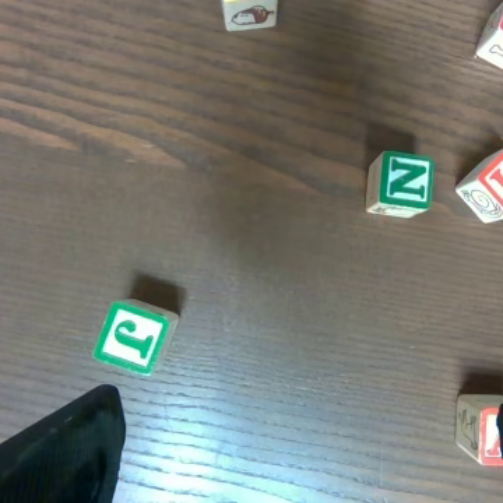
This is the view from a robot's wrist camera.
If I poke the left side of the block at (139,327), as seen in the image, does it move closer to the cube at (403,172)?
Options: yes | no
yes
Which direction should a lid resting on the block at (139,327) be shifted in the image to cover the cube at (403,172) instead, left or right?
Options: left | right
right
